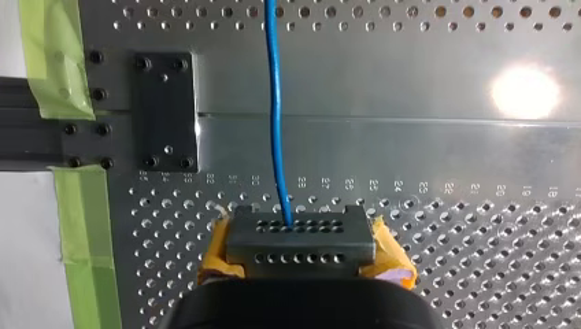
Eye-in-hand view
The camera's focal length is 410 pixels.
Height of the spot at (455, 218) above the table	0 mm
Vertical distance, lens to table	335 mm
